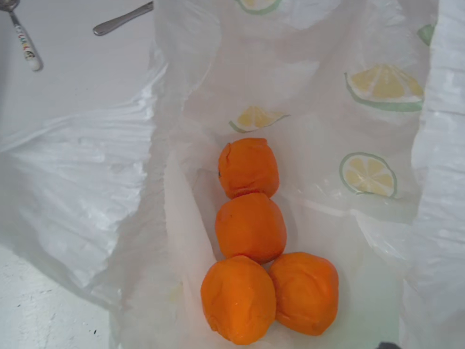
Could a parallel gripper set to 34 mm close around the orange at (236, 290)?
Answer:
No
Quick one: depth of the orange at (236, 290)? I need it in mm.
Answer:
276 mm
